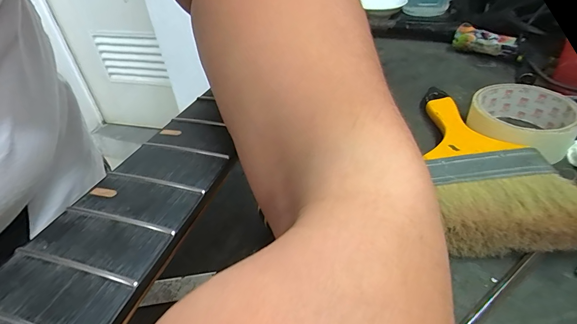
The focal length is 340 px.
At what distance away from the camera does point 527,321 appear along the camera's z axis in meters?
0.200

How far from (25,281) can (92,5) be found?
1.444 m

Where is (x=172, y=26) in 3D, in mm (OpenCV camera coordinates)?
(-335, -390, 972)

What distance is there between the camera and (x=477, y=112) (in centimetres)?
31.2

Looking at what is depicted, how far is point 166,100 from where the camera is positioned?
4.579ft

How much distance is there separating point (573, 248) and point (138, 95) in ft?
4.897

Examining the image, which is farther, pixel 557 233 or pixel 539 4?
pixel 539 4

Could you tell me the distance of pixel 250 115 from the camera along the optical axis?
130mm

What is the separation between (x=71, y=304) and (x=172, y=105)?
54.73 inches

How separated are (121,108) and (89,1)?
427 millimetres

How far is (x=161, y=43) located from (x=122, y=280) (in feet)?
3.604

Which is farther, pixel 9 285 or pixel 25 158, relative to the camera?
pixel 25 158

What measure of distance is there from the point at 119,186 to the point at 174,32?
959 millimetres

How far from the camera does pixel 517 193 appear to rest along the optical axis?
0.237 meters

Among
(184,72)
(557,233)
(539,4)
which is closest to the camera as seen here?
(557,233)

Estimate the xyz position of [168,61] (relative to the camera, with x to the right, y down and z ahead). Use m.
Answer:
(-0.391, -0.328, 1.103)

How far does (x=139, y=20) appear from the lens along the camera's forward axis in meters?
1.241

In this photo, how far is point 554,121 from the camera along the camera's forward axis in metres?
0.322

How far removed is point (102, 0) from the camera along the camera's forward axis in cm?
123.5

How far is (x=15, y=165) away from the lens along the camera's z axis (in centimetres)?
22.0

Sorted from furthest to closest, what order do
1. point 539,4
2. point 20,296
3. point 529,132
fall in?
1. point 539,4
2. point 529,132
3. point 20,296

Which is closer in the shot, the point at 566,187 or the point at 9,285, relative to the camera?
the point at 9,285

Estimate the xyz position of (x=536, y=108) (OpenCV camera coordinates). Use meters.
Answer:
(0.247, -0.053, 0.337)
